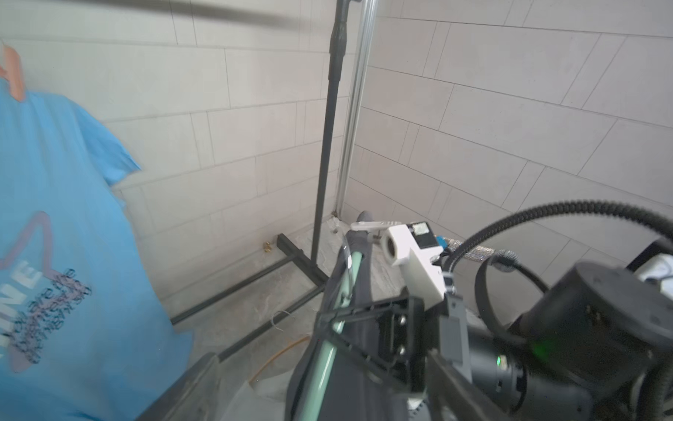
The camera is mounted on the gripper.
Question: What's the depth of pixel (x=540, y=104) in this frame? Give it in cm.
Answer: 60.2 centimetres

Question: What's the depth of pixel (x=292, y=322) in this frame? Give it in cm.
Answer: 66.3 centimetres

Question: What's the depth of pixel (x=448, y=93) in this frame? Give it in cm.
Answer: 71.6 centimetres

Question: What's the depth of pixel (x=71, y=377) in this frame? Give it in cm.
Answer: 33.7 centimetres

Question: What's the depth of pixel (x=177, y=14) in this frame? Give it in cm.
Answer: 45.9 centimetres

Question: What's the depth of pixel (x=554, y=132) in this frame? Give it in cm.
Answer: 59.9 centimetres

